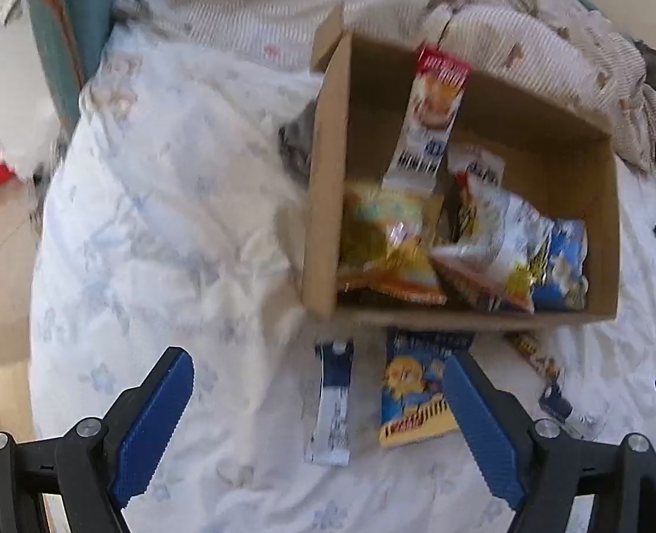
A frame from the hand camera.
Question: what is distance of the point at (434, 258) to the camera
Report lengths in cm. Reply in plain English.
Answer: The depth is 25.1 centimeters.

Question: what is distance of the blue-yellow snack bag at pixel (411, 391) to the camera
Report lengths in cm. Reply in plain English.
Answer: The depth is 23.6 centimeters.

Question: what is distance of the point at (490, 143) to the camera
Report lengths in cm. Reply in plain English.
Answer: The depth is 33.2 centimeters.

Question: what is distance of the point at (288, 494) to the camera
Report lengths in cm. Reply in plain English.
Answer: The depth is 20.7 centimeters.

Question: what is distance of the point at (213, 356) to the camera
Report lengths in cm. Reply in plain English.
Answer: The depth is 23.9 centimeters.

Question: what is distance of the point at (505, 124) to the camera
Report lengths in cm. Reply in plain English.
Answer: The depth is 29.1 centimeters.

Question: What's the z-distance of the point at (366, 375) from the camera? Report lengths in cm. Reply in plain English.
Answer: Somewhere near 26.4 centimeters.

Question: What's the distance to the point at (439, 477) from the camera position? Report lengths in cm. Reply in plain English.
Answer: It's roughly 23.4 centimeters from the lens.

